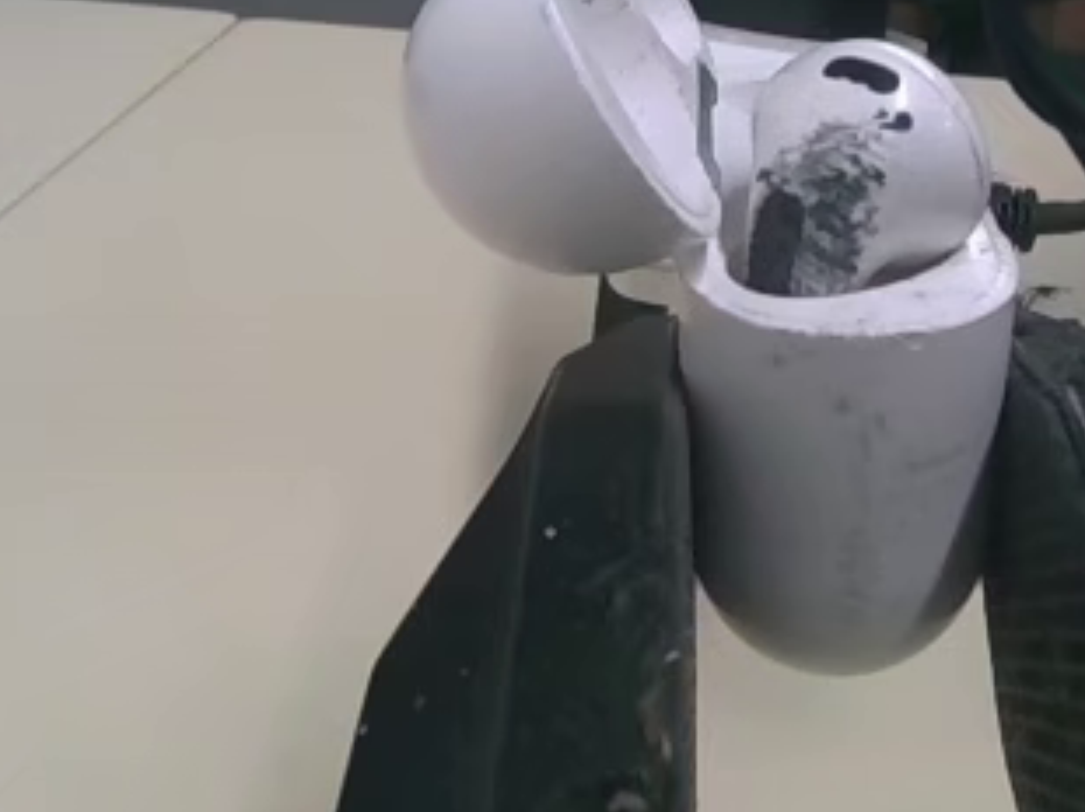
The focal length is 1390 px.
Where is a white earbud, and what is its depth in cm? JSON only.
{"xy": [869, 194], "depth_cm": 7.9}
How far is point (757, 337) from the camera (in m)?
0.075
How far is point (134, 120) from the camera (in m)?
0.533
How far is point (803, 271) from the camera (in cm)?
7.8
